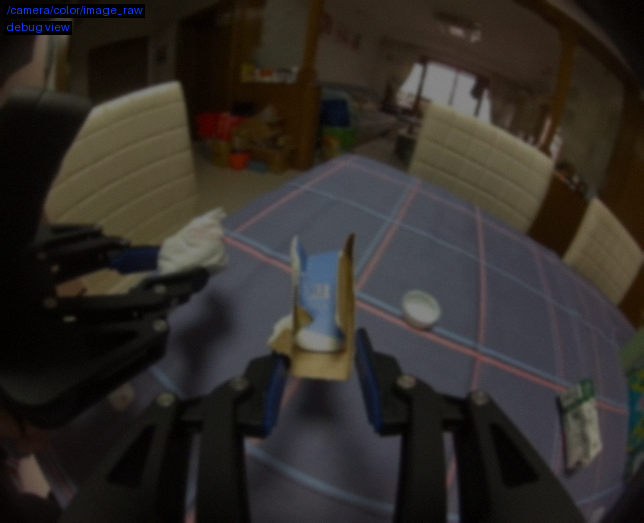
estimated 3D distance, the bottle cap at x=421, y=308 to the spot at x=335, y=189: 25.5 cm
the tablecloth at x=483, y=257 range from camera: 32.5 cm
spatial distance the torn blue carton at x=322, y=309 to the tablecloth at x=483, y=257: 32.4 cm
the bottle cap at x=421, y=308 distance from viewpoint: 23.2 cm
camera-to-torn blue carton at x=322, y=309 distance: 12.5 cm
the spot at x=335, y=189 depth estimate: 40.0 cm
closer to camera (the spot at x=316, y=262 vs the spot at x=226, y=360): the spot at x=316, y=262
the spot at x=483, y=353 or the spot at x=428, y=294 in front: the spot at x=483, y=353
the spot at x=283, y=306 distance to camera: 22.3 cm
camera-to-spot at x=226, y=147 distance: 206.3 cm
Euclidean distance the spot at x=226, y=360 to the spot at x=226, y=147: 244.2 cm
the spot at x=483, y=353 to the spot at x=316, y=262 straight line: 20.0 cm
